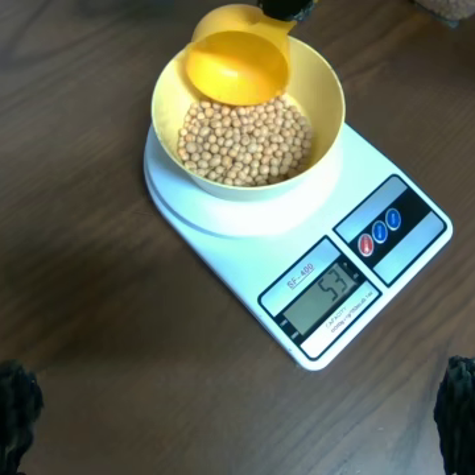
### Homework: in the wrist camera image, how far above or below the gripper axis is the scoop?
Looks like 6.2 cm up.

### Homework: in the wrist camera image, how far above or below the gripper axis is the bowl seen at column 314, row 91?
Looks like 3.4 cm up.

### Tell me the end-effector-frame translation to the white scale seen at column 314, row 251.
You'd move 5.1 cm to the right, 6.5 cm down and 18.9 cm forward.

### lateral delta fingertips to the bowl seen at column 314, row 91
Something like 5.0 cm to the right.

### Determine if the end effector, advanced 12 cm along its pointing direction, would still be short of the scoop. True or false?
True

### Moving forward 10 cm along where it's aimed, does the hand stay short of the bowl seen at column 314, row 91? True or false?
True

